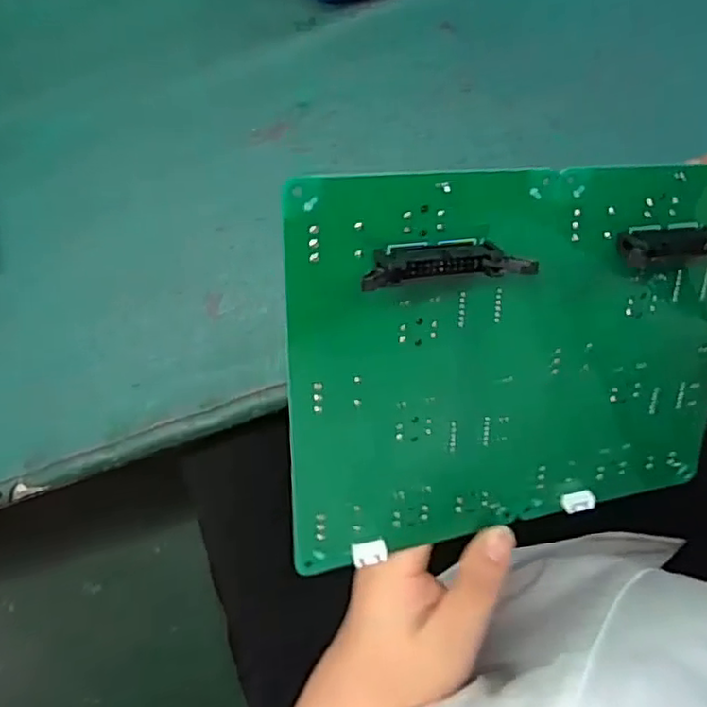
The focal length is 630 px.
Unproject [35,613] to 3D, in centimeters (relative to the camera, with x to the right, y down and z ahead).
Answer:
(-56.2, 45.7, 130.9)

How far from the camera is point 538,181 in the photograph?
0.217 meters

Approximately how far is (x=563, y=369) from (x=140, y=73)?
38.3 centimetres

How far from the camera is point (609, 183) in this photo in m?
0.224

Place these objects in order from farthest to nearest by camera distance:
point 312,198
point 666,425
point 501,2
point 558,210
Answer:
1. point 501,2
2. point 666,425
3. point 558,210
4. point 312,198

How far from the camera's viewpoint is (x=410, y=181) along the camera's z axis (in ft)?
0.684

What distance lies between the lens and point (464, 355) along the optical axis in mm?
248

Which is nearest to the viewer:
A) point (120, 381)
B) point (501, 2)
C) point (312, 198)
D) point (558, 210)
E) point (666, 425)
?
point (312, 198)

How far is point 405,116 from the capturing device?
1.394ft

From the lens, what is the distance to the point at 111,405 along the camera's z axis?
1.524 ft

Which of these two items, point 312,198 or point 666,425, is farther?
point 666,425

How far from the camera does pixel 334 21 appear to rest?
0.432 metres

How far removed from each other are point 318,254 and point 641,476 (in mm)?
204

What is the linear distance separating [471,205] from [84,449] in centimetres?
35.5

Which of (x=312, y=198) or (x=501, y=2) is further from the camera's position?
(x=501, y=2)

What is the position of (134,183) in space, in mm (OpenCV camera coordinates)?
(-155, -124, 463)

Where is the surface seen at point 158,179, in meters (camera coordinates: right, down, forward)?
(-0.137, -0.127, 0.457)

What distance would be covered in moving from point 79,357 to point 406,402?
30.4 cm

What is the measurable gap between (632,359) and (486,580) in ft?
0.385

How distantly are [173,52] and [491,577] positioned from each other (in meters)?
0.409

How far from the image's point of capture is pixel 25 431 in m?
0.480

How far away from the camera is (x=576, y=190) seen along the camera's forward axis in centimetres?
22.2

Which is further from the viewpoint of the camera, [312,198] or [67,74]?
[67,74]
